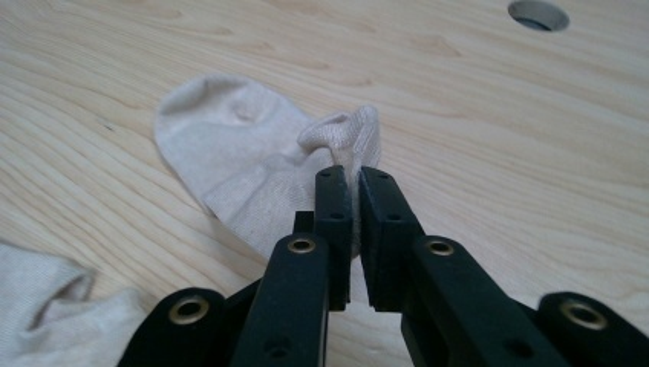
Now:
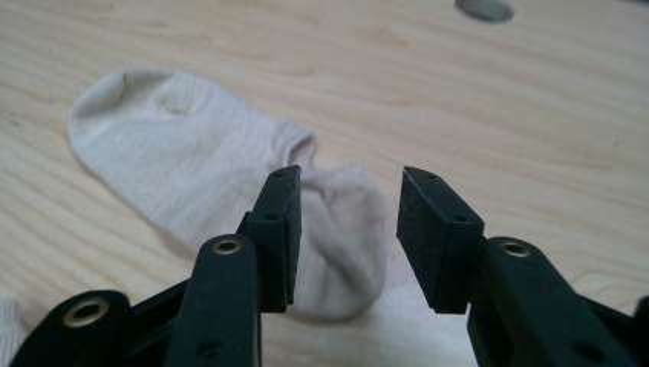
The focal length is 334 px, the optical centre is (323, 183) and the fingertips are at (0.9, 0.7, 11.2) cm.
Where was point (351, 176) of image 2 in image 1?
[410, 186]
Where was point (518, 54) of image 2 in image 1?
[573, 64]
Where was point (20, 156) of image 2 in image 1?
[117, 159]
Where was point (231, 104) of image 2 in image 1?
[296, 114]
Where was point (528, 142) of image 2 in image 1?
[582, 159]
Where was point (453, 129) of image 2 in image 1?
[507, 143]
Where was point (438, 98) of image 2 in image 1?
[492, 112]
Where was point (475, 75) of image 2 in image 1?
[529, 87]
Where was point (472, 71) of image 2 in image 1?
[526, 82]
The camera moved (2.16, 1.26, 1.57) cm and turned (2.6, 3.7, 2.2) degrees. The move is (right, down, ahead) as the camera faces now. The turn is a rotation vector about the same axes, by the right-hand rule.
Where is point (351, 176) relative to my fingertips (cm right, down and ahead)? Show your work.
Same point in image 1: (410, 186)
Lens distortion: small
With the camera's turn undone = (410, 186) rotated by (-2.6, -3.7, -2.2) degrees = (388, 198)
Disparity in x = 388 - 351 = 37 px
Pixels from centre = 388 - 323 = 65 px
Depth = (focal length * move right - pixels from centre * move ahead) / disparity = (334 * 2.16 - 65 * 1.57) / 37 = (721.44 - 102.05) / 37 = 619.39 / 37 = 16.7 cm
Right of the camera = (x - centre x) * depth / focal length = (351 - 323) * 16.7 / 334 = 1.4 cm
Down from the camera = (y - centre y) * depth / focal length = (176 - 183) * 16.7 / 334 = -0.3 cm
From the fingertips = (right, down, depth) - fingertips = (1.4, -0.3, 16.7) - (0.9, 0.7, 11.2) = (0.5, -1.0, 5.5) cm
Is that point where the fingertips would close? no
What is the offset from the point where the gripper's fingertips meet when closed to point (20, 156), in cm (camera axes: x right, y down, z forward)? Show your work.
Same point in image 1: (117, 159)
Lens distortion: small
With the camera's turn undone = (117, 159) rotated by (-2.6, -3.7, -2.2) degrees = (86, 182)
Disparity in x = 86 - 20 = 66 px
Pixels from centre = 86 - 323 = -237 px
Depth = (focal length * move right - pixels from centre * move ahead) / disparity = (334 * 2.16 - (-237) * 1.57) / 66 = (721.44 - (-372.09)) / 66 = 1093.53 / 66 = 16.6 cm
Right of the camera = (x - centre x) * depth / focal length = (20 - 323) * 16.6 / 334 = -15.1 cm
Down from the camera = (y - centre y) * depth / focal length = (156 - 183) * 16.6 / 334 = -1.3 cm
From the fingertips = (right, down, depth) - fingertips = (-15.1, -1.3, 16.6) - (0.9, 0.7, 11.2) = (-16.0, -2.0, 5.4) cm
Is that point where the fingertips would close? no
